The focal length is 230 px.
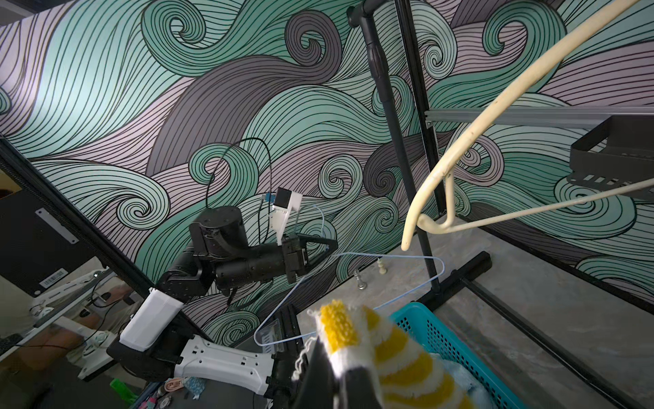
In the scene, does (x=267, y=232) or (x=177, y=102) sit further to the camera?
(x=267, y=232)

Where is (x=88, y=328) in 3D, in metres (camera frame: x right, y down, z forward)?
(-1.054, 0.507, 0.987)

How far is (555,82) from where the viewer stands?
18.84 inches

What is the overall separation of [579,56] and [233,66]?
73.0 centimetres

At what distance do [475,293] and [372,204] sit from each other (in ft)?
1.345

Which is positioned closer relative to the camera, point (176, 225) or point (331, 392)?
point (331, 392)

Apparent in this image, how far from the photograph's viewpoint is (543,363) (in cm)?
47.7

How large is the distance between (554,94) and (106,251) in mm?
1112

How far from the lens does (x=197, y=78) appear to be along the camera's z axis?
1.830 feet

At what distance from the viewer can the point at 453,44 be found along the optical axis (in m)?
0.623

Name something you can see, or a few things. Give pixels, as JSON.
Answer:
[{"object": "cream hanger", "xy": [478, 124]}]

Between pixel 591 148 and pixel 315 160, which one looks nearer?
pixel 591 148

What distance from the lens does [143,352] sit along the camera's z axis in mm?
432

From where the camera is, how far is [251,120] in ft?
2.065

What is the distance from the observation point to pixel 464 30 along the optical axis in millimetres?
580

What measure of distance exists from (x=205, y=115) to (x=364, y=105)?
1.519 feet

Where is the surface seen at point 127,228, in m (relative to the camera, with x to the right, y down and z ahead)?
(-0.542, 0.065, 0.604)

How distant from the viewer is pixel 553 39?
0.445 metres
